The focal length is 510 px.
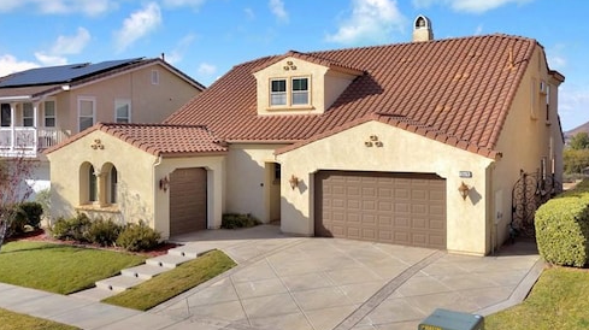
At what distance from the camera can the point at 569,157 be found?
137 ft

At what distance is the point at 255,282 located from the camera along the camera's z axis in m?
12.7

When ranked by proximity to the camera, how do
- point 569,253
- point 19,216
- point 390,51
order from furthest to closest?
point 390,51
point 19,216
point 569,253

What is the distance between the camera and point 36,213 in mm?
20281

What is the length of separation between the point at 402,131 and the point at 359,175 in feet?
6.81

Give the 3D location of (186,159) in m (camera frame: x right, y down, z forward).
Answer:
(-3.78, -0.19, 17.86)

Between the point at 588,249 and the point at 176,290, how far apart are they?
1002cm

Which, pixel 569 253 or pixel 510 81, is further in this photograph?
pixel 510 81

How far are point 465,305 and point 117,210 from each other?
11860 millimetres

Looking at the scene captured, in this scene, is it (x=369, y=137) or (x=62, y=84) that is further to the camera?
(x=62, y=84)

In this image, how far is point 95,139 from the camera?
59.1 feet

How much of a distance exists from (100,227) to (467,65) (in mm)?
14611

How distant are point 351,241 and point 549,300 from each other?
6897mm

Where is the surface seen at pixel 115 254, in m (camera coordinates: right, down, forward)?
(-5.45, 2.72, 15.62)

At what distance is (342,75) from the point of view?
21151mm

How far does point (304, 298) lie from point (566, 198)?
8.45 meters

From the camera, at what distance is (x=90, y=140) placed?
18.2m

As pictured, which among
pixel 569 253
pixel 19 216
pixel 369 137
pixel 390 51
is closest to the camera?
pixel 569 253

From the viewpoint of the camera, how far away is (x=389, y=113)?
705 inches

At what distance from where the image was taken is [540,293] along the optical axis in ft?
36.3

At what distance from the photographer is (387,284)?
12119mm

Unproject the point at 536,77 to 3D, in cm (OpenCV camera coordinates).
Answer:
(952, -344, 2028)
